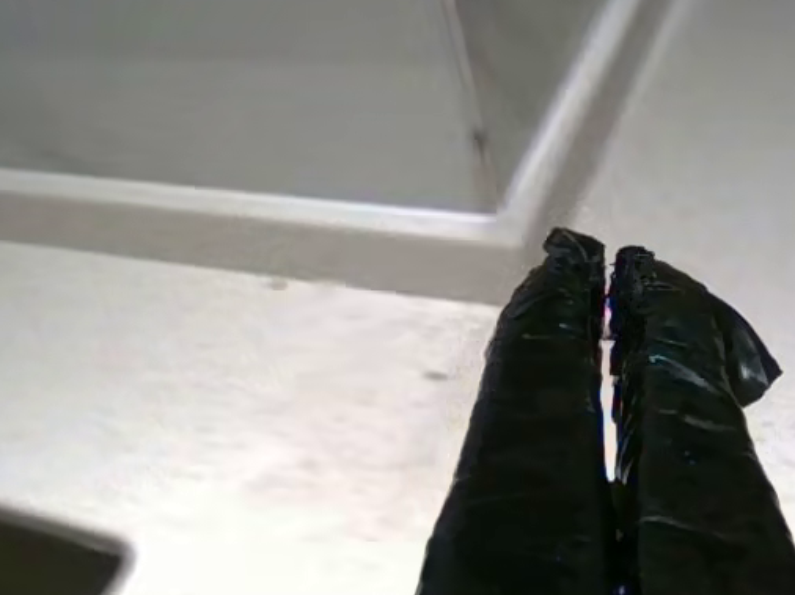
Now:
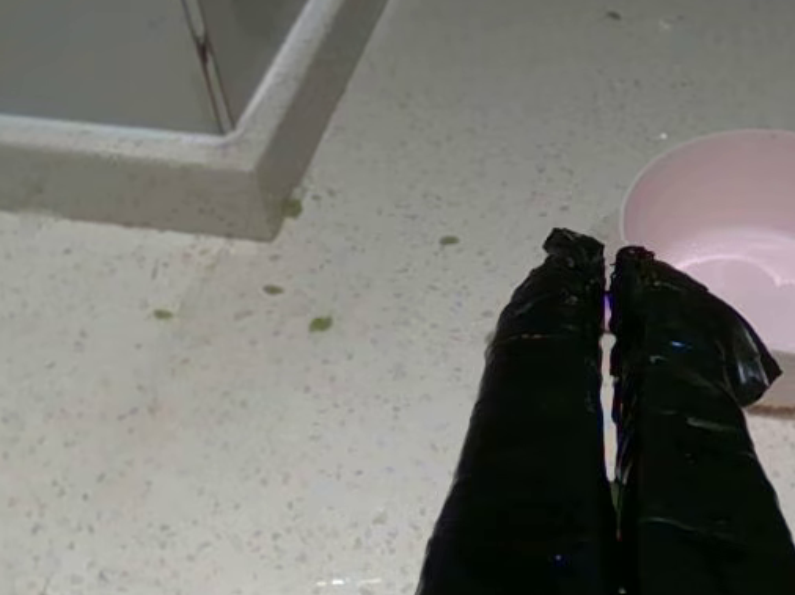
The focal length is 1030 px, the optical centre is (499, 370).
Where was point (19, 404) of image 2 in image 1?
[316, 453]
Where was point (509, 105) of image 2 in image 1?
[756, 178]
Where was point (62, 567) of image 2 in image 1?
out of view
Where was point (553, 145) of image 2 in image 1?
out of view
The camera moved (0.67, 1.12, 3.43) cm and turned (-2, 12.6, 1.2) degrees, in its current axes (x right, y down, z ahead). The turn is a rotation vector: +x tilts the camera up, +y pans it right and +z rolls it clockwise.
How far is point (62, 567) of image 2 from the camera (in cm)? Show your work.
In image 1: out of view, so can't triangulate
Depth ≈ 35.1 cm
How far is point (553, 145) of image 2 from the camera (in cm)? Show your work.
In image 1: out of view, so can't triangulate
Depth ≈ 48.9 cm
